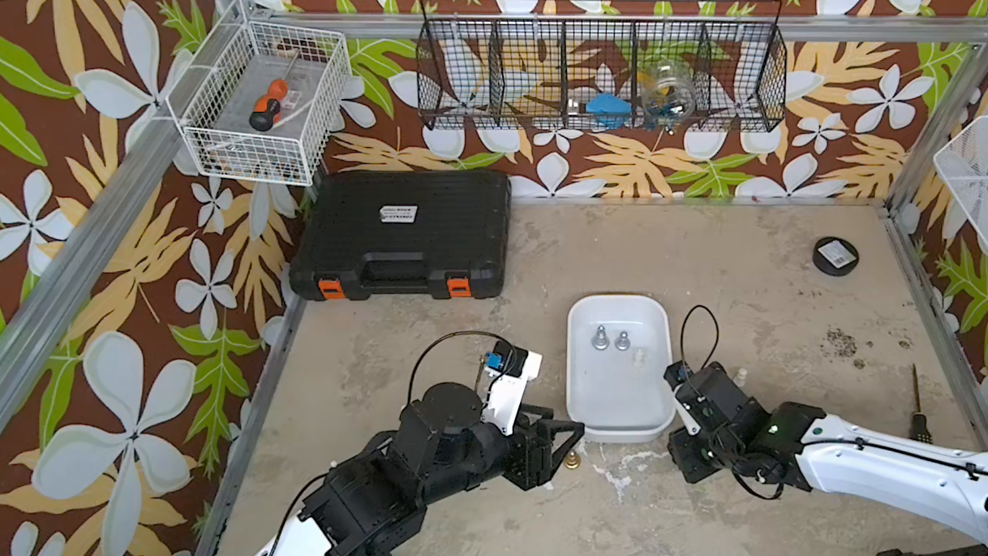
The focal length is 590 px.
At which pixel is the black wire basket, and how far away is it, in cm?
(531, 62), 97.9 cm
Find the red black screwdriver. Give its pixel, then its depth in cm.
(266, 109), 81.0 cm
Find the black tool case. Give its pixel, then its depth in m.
(359, 234), 1.107 m
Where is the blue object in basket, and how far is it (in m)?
(608, 109), 0.978 m
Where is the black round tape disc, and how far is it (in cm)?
(834, 255), 112.5 cm
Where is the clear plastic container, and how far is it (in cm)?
(668, 92), 100.2 cm
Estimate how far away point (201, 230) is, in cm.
85.9
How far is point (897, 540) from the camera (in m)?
0.826
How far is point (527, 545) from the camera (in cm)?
82.1
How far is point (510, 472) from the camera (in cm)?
63.7
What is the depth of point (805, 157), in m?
1.187
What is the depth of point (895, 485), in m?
0.521
